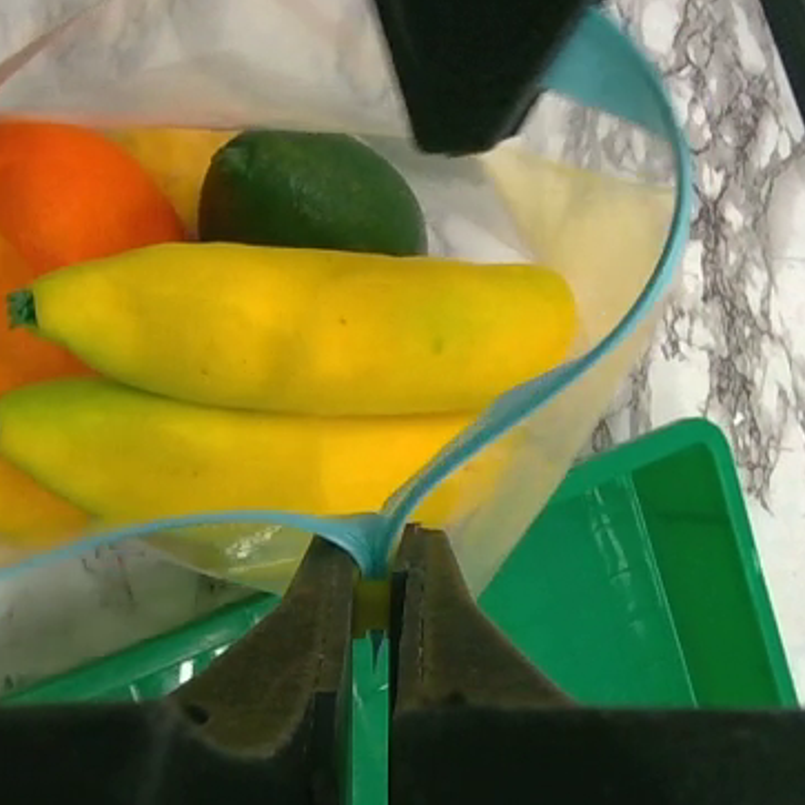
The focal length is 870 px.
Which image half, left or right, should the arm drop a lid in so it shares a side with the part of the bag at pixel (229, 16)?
left

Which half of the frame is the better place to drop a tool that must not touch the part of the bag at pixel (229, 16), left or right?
right

